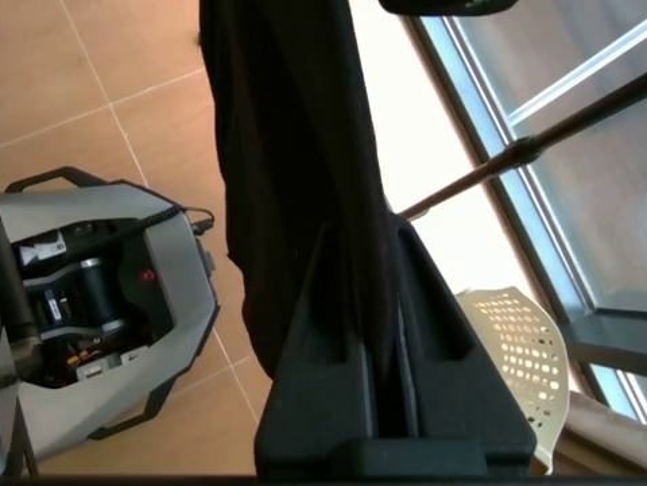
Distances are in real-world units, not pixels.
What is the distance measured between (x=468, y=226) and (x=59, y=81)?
1302 mm

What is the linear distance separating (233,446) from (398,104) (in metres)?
1.122

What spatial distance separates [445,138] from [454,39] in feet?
1.086

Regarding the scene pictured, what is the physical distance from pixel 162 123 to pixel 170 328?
63.6 cm

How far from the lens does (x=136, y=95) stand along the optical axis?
1.288 meters

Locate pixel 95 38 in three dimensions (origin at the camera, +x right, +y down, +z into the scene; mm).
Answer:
(-678, -607, 1289)

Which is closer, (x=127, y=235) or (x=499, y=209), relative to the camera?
(x=127, y=235)

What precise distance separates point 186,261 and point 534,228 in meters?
1.056

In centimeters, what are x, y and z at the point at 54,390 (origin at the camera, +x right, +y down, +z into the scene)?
(-57.5, 31.5, 92.9)

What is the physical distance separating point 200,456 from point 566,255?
128.8 cm

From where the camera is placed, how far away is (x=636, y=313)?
122.3 cm

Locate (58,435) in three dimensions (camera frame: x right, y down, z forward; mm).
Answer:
(-566, 411, 928)

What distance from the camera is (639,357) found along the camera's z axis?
3.376ft

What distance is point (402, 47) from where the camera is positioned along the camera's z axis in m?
1.367

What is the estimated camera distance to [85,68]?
1279 millimetres

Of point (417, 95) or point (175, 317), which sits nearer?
point (175, 317)

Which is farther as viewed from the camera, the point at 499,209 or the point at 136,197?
the point at 499,209

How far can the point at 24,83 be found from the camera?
125.6 cm

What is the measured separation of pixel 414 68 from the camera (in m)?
1.367

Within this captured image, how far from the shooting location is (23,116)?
49.08 inches

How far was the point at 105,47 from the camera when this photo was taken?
129.0 cm
